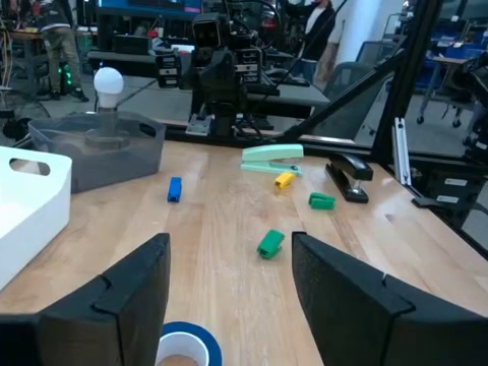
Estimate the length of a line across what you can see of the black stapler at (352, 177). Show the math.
True size: about 6.5 cm
Edge pixels: (337, 187), (369, 167)
Size in the image = sqrt((369 - 337)^2 + (187 - 167)^2) = 38 px
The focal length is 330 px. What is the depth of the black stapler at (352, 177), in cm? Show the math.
Depth = focal length * true size / size in the image = 330 * 6.5 / 38 = 56.4 cm
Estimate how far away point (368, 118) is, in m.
1.24
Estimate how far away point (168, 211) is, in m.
0.47
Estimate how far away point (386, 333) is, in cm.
6.0
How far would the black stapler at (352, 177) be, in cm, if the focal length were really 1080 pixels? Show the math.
Depth = focal length * true size / size in the image = 1080 * 6.5 / 38 = 184.7 cm
